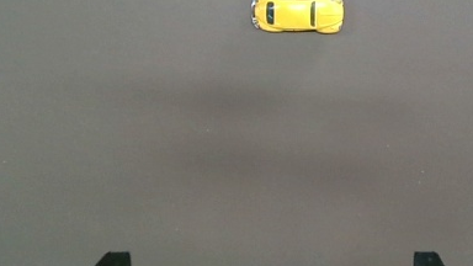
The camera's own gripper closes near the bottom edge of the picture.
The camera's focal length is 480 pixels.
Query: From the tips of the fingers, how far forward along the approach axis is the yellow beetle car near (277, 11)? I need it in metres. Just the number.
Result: 0.401
